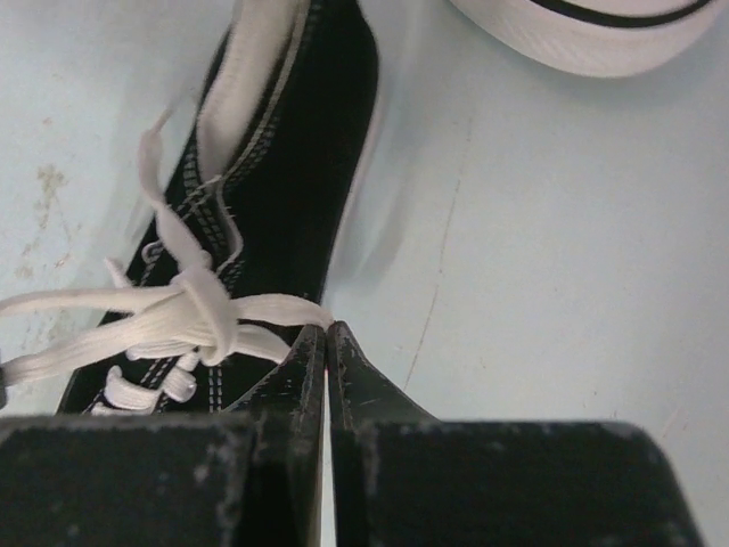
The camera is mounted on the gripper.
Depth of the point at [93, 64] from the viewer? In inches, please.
7.4 in
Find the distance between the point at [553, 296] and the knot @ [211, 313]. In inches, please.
5.7 in
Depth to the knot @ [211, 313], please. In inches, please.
5.1 in
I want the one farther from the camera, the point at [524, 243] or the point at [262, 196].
the point at [524, 243]
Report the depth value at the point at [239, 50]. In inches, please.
5.5 in
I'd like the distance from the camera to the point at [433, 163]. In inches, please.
7.9 in
